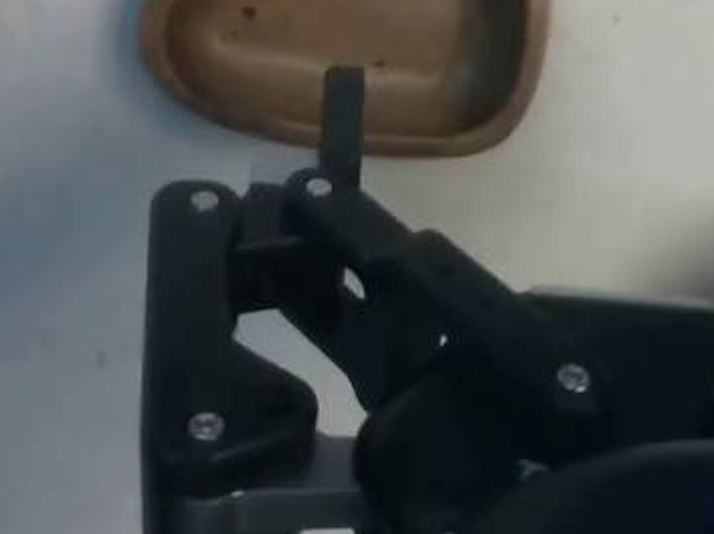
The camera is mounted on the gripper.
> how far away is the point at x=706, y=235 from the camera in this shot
approximately 0.356 meters
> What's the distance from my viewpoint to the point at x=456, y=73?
approximately 0.308 meters
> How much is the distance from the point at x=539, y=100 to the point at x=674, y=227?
approximately 0.062 meters
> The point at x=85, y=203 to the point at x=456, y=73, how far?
approximately 0.098 meters
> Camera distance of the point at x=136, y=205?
approximately 0.316 meters
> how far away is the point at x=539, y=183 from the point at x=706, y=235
approximately 0.058 meters
